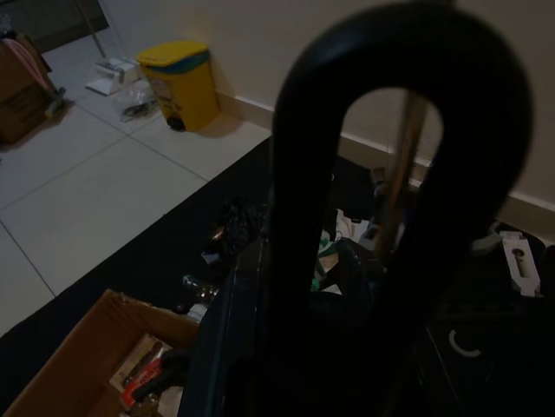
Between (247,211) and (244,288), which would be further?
(247,211)

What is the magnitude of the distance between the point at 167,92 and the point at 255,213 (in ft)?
2.36

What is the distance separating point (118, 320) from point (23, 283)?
0.48 meters

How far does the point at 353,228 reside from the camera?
2.441 ft

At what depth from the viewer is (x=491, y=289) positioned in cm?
63.4

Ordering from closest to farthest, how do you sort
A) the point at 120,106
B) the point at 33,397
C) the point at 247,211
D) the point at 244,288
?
the point at 244,288 → the point at 33,397 → the point at 247,211 → the point at 120,106

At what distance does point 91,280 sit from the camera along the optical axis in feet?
2.59

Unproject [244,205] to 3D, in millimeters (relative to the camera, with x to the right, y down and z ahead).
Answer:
(-77, -12, 782)

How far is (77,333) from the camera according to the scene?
544 mm

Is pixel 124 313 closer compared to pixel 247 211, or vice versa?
pixel 124 313

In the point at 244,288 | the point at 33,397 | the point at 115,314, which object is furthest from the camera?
the point at 115,314

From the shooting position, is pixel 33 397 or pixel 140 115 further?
pixel 140 115

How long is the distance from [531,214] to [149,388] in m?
0.79

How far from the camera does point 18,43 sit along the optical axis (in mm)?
1320

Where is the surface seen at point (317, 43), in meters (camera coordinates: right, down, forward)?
(0.006, -0.024, 0.050)

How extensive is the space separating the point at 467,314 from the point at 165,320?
51.8 cm

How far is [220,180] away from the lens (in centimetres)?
96.9

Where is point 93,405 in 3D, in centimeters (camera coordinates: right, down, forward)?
(-31.7, 33.0, 58.2)

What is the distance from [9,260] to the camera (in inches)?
37.64

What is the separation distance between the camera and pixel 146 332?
2.110ft

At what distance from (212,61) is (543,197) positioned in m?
1.11

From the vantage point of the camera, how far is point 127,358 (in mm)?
622

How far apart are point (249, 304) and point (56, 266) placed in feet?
3.45
